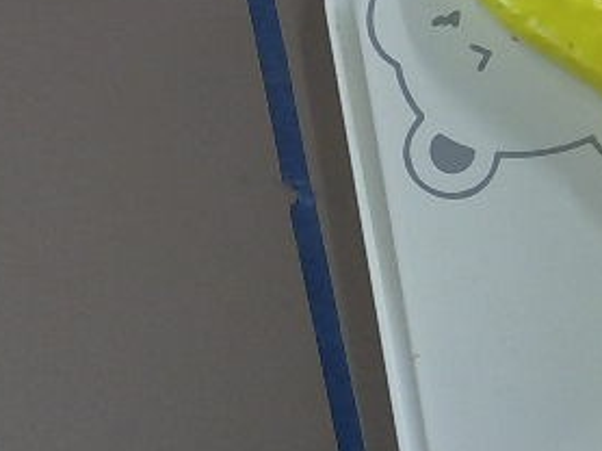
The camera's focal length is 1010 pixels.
(1) At what distance from the camera does the spot at <29, 365> appear, in centimeters? Tell me briefly.
Solution: 38.8cm from the camera.
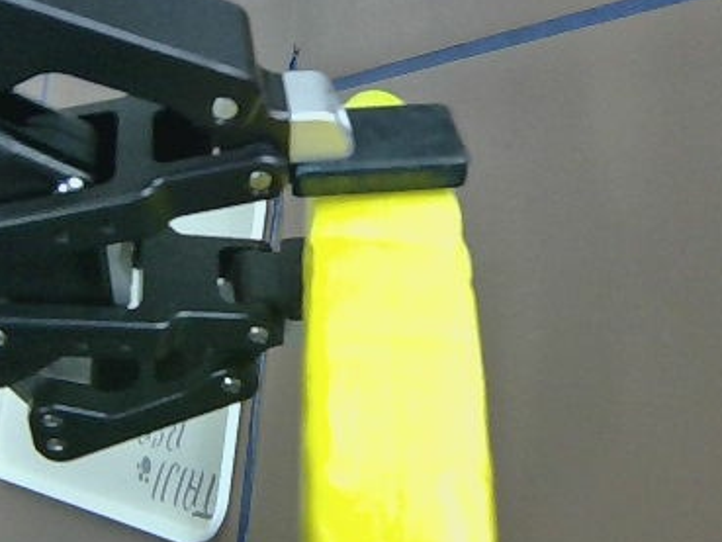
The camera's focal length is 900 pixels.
(2) At what distance from the camera does the spot at <227, 137> appear, in centimeters? Tell me briefly.
Solution: 18.2cm from the camera.
